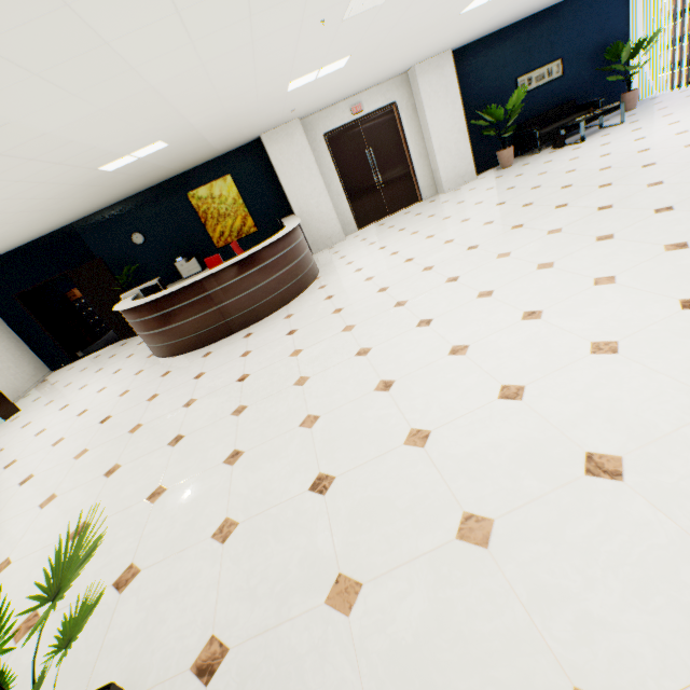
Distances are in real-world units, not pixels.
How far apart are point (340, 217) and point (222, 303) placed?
504 centimetres

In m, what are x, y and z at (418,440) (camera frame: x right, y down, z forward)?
(0.52, 0.67, 2.43)

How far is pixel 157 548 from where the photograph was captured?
2.52 meters

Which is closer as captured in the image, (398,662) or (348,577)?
(398,662)

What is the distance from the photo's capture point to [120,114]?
343cm

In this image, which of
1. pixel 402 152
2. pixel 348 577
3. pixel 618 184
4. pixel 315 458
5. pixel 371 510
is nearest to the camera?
pixel 348 577

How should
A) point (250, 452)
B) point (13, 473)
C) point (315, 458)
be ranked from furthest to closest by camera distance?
point (13, 473)
point (250, 452)
point (315, 458)

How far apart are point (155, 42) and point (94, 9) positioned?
2.17 feet

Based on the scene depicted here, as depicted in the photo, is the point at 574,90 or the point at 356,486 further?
the point at 574,90

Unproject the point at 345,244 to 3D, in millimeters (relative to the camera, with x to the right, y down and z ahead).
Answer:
(14, -2609, 8930)

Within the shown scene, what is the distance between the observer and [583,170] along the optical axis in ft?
20.7

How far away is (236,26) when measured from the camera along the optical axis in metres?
2.77

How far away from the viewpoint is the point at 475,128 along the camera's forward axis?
370 inches

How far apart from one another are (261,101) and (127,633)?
20.8ft

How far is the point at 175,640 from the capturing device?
1.89 meters

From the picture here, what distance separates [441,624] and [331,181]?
31.2ft

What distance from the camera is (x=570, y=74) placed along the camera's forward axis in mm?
9375

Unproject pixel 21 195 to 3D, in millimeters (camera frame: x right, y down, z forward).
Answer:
(-4255, -1961, 4531)

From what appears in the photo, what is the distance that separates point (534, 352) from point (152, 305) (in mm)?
5706

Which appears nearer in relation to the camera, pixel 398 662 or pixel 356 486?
pixel 398 662

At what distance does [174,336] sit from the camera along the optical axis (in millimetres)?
6105

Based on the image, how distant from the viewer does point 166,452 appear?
3.62 metres

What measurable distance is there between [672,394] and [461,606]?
1.69 m
